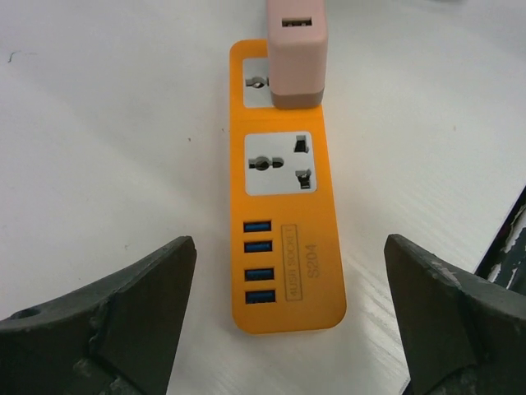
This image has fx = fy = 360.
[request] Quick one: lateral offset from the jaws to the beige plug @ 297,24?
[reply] right by 0.4 centimeters
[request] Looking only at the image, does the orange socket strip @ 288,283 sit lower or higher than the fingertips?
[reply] lower
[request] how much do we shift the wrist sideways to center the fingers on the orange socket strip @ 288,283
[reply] left by 0.1 centimeters
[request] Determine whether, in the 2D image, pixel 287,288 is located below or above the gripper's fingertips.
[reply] below
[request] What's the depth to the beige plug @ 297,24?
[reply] ~14.9 centimeters
